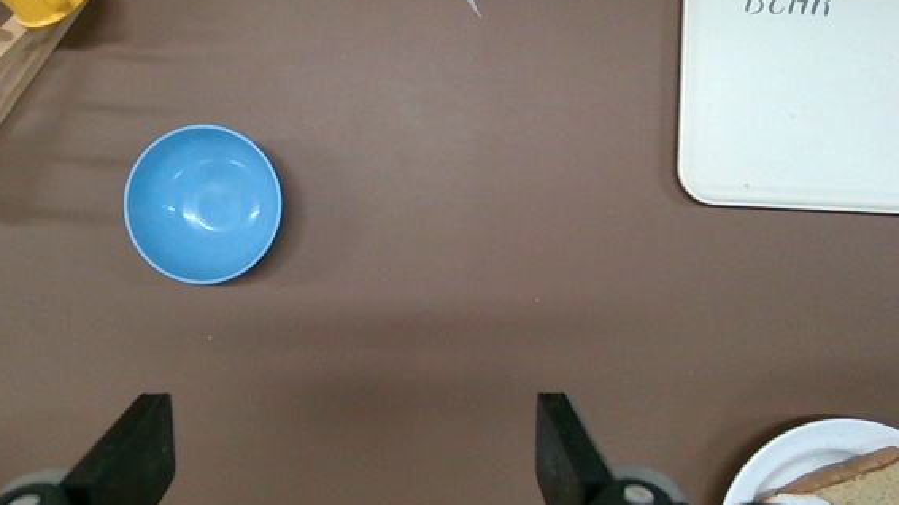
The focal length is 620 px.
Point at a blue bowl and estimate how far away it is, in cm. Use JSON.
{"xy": [202, 205], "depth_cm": 55.8}
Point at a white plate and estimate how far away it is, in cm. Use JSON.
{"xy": [823, 443], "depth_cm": 52.6}
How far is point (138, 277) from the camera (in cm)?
56.8
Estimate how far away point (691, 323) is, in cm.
55.5
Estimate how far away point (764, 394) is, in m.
0.55
